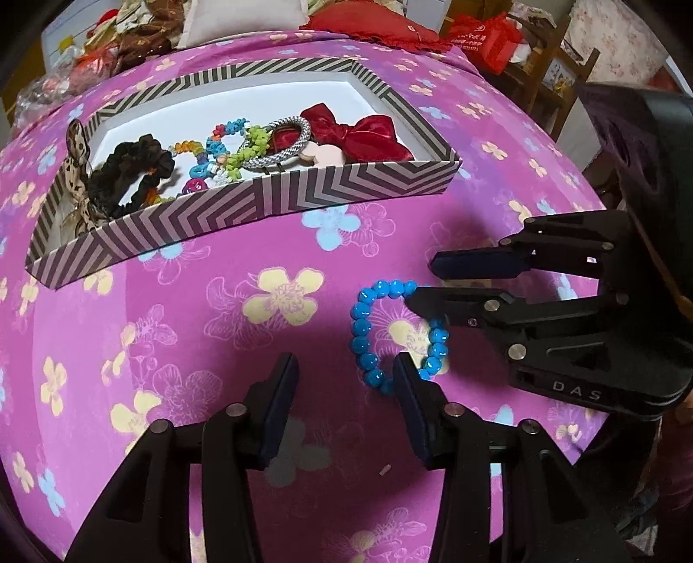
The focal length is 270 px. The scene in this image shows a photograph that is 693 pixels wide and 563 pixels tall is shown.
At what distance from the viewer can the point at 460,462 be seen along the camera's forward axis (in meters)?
0.051

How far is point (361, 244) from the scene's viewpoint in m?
0.163

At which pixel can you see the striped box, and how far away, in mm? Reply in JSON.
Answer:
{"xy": [269, 204], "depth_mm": 145}

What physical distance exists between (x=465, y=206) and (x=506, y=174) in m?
0.112

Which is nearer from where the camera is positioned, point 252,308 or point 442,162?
point 252,308

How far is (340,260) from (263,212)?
55 millimetres

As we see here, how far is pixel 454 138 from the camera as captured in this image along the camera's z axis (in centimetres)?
25.1

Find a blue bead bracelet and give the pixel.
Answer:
[366,342]

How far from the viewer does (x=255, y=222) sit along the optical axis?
157 mm

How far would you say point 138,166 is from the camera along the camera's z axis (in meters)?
0.144

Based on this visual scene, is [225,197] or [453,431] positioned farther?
[225,197]

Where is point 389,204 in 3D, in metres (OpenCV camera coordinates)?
(0.030, -0.062, 0.182)

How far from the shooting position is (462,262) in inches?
5.66

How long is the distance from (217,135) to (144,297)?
14.7 cm

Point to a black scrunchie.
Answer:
(130, 169)

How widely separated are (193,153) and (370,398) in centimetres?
21.9

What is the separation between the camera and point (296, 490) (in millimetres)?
100

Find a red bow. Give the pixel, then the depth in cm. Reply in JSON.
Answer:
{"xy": [360, 134], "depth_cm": 17.6}

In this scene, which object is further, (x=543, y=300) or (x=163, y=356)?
(x=543, y=300)

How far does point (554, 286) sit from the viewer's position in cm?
18.6

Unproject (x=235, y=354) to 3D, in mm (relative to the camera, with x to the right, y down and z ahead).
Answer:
(-56, 32, 123)
